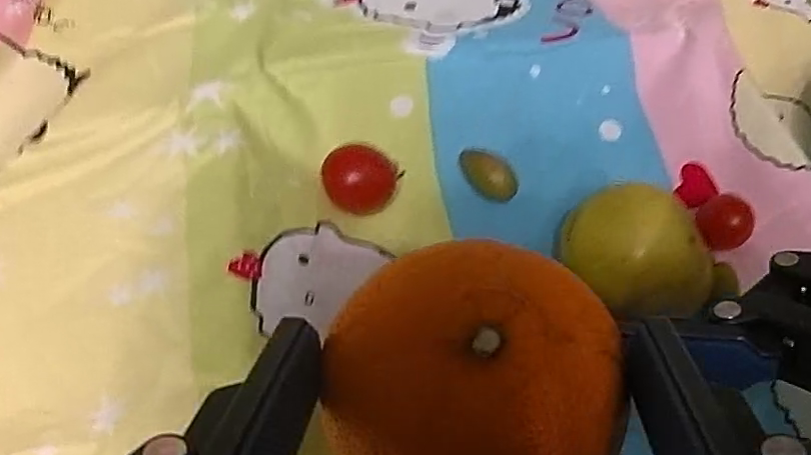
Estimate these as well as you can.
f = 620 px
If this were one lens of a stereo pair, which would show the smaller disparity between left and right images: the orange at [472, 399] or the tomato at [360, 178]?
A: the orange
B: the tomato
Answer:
B
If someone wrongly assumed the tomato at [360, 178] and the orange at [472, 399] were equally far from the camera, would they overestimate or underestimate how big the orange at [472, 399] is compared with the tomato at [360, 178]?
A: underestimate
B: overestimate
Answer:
B
